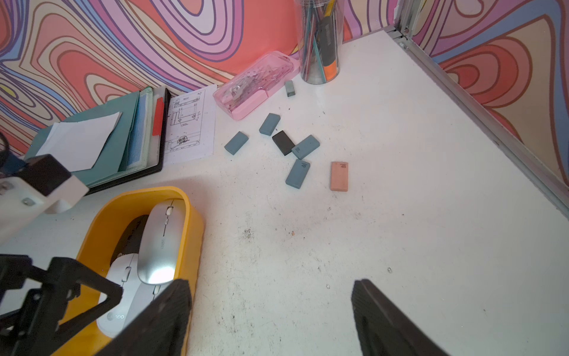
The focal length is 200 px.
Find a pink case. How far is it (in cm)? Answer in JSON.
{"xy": [244, 93], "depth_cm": 45.3}
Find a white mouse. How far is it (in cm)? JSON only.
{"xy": [123, 275], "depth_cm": 27.4}
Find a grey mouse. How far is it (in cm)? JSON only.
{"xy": [161, 240], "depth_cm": 26.8}
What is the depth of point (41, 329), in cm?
14.7
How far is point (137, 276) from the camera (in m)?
0.27
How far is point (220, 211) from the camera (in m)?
0.34
